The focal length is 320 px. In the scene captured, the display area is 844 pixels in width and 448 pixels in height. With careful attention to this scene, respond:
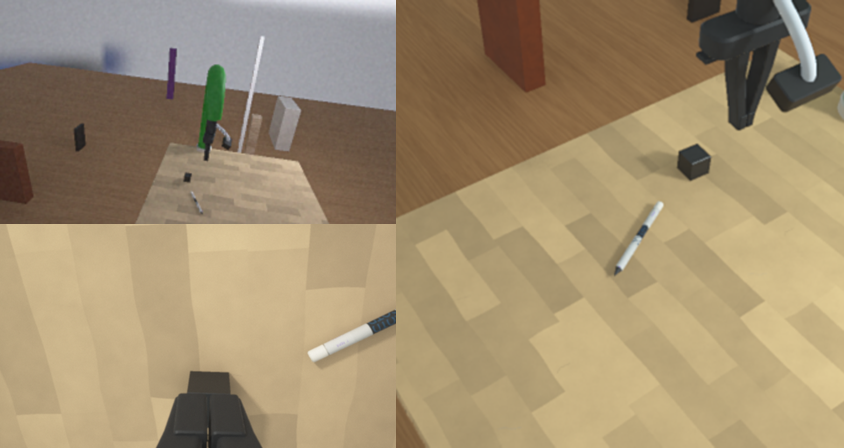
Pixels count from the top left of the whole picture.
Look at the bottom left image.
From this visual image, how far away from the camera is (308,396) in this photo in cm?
26.3

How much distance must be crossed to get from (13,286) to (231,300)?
0.16 m

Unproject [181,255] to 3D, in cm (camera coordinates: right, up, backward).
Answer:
(-1.2, 5.6, -22.2)

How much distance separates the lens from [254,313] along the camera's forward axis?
23.6 centimetres

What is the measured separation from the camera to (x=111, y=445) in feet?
0.97

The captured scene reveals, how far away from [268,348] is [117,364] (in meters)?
0.12

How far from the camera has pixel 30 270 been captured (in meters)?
0.23

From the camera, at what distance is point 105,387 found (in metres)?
0.27

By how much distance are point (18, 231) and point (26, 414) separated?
0.16m

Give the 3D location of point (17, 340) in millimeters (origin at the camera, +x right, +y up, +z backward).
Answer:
(-145, -4, -256)

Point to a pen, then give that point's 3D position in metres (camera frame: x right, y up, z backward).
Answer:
[380,323], at (0.131, 0.009, -0.225)

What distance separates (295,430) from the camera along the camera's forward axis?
0.28 m

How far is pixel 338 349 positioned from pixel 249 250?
9.8 cm

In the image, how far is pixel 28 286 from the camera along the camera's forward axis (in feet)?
0.78

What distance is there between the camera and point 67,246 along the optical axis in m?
0.22
